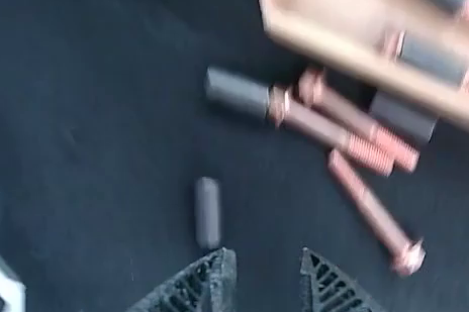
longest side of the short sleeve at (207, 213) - 4.3 cm
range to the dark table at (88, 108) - 26.9 cm
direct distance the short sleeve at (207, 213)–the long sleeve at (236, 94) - 6.9 cm
